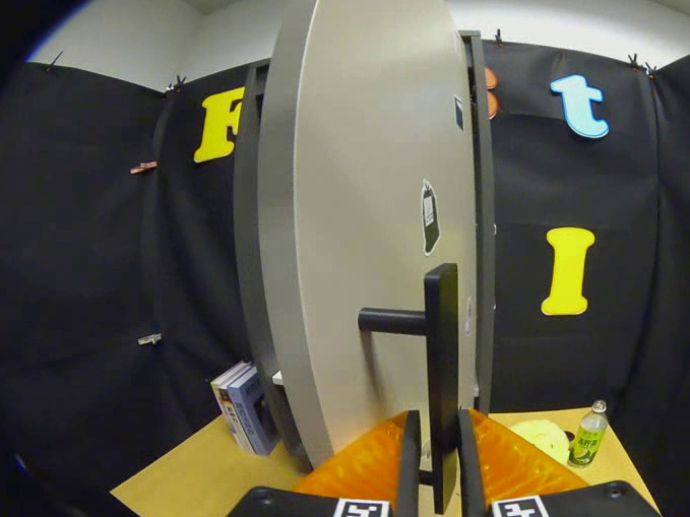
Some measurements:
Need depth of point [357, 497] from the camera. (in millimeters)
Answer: I'd say 72 mm.
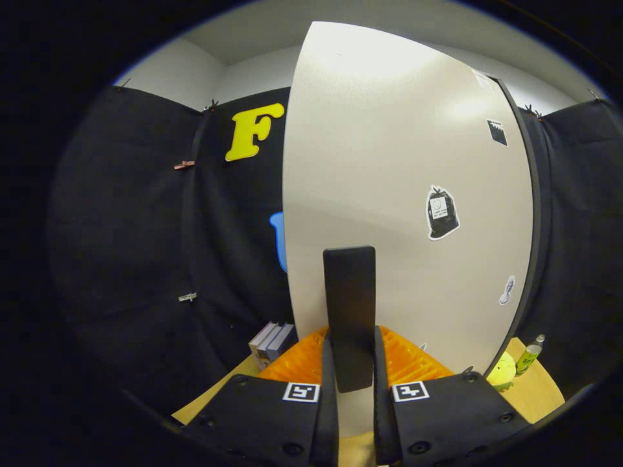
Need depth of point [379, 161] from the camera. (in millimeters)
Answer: I'd say 129 mm.
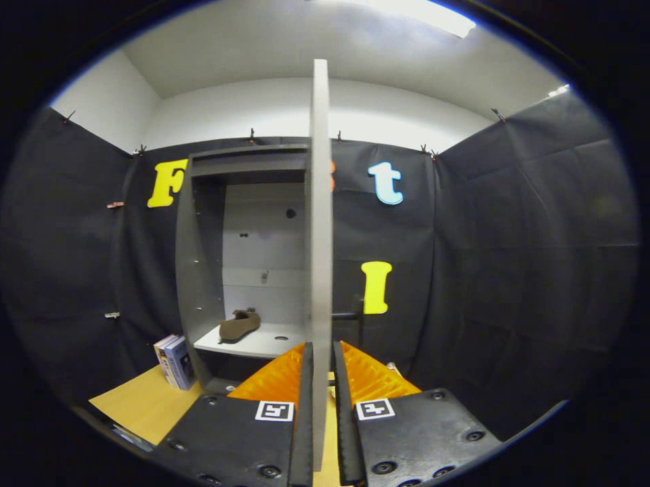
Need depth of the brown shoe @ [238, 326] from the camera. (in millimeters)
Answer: I'd say 544 mm.
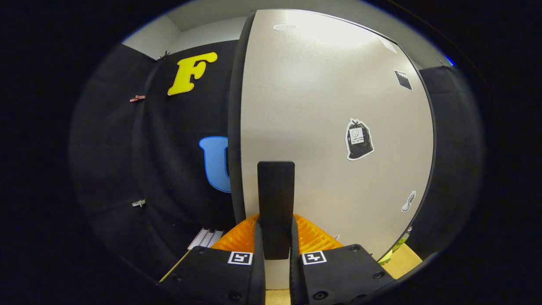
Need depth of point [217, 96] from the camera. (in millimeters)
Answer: I'd say 573 mm.
